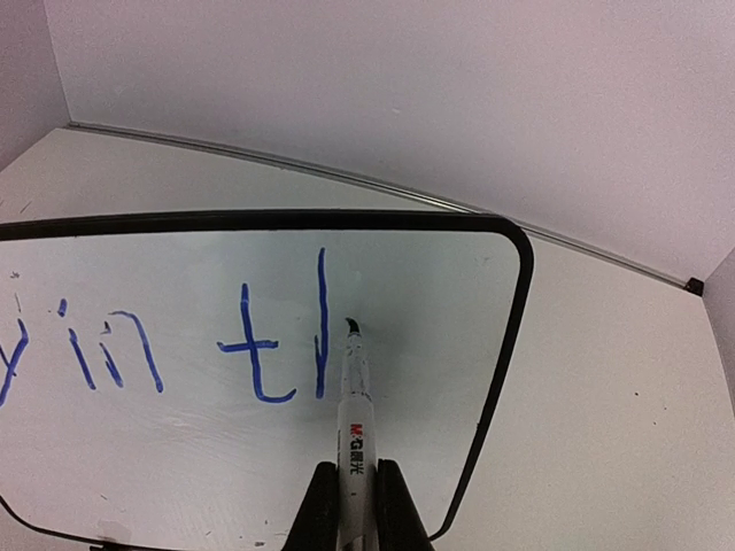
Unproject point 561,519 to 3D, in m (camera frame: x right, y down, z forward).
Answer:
(0.159, 0.190, 0.245)

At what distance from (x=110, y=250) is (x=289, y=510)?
0.539ft

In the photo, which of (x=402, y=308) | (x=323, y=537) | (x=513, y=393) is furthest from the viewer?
(x=513, y=393)

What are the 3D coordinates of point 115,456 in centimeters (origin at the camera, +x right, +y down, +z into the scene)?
(-11.9, 8.7, 15.5)

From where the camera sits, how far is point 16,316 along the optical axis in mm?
116

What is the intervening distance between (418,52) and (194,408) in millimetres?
411

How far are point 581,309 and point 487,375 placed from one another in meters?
0.307

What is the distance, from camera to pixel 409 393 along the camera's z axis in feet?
0.505

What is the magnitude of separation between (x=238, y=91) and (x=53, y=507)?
51.0 cm

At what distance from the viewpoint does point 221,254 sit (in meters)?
0.120

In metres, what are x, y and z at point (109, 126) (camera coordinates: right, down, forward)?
(-0.453, -0.275, 0.585)

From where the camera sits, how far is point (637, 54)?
0.302 metres

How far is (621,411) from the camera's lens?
0.311m

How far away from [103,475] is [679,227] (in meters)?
0.654

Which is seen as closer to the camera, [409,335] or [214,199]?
[409,335]

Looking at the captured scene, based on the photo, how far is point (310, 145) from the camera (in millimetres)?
519

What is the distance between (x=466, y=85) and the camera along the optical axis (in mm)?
401

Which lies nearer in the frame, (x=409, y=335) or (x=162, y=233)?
(x=162, y=233)

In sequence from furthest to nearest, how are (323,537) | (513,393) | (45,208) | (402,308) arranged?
1. (45,208)
2. (513,393)
3. (402,308)
4. (323,537)

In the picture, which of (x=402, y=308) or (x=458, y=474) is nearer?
(x=402, y=308)

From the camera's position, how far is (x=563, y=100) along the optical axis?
1.222 feet

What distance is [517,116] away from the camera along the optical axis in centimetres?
40.7

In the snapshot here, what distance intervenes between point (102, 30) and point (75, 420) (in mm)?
613
